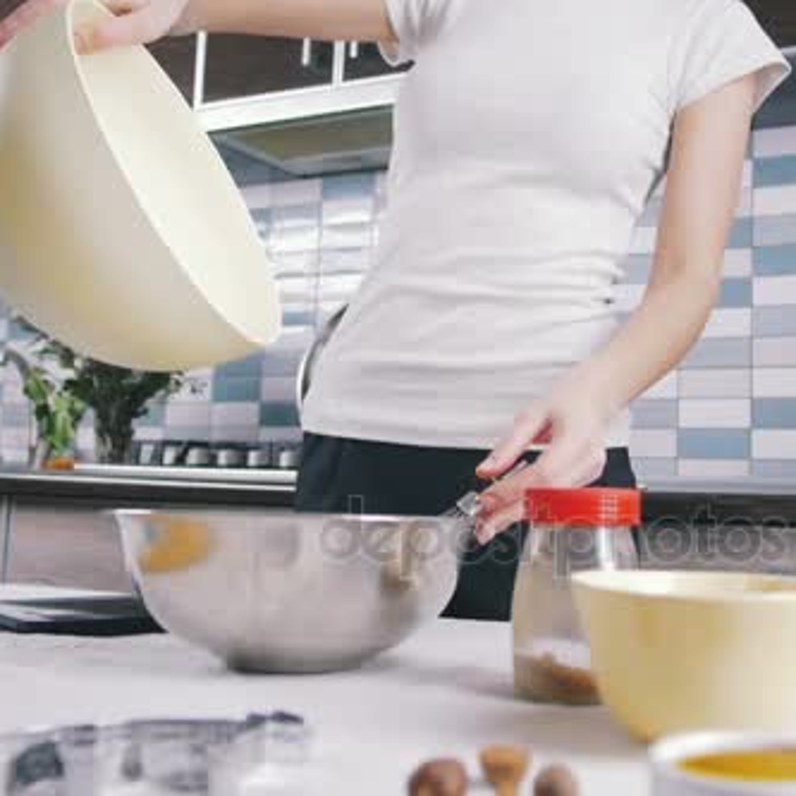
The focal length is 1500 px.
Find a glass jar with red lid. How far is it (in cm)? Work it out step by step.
Pixel: (550, 586)
Edges: (536, 701), (589, 488)
Span in pixels = sqrt((589 - 536)**2 + (701 - 488)**2) = 219 px
Real span ~ 13.5 cm
Distance from the camera = focal length * real span / span in pixels = 1500 * 13.5 / 219 = 92.5 cm
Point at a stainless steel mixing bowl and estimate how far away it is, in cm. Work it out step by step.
Pixel: (292, 582)
Edges: (135, 577), (455, 586)
Span in pixels = sqrt((455 - 135)**2 + (586 - 577)**2) = 320 px
Real span ~ 19.7 cm
Distance from the camera = focal length * real span / span in pixels = 1500 * 19.7 / 320 = 92.3 cm
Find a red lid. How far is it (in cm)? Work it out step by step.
Pixel: (584, 507)
Edges: (527, 505), (641, 507)
Span in pixels = sqrt((641 - 527)**2 + (507 - 505)**2) = 114 px
Real span ~ 6.9 cm
Distance from the camera = focal length * real span / span in pixels = 1500 * 6.9 / 114 = 90.8 cm
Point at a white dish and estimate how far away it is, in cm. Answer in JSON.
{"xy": [111, 204], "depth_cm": 91.2}
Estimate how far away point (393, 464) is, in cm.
138.8
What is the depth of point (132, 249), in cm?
92.0
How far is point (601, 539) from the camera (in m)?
0.929
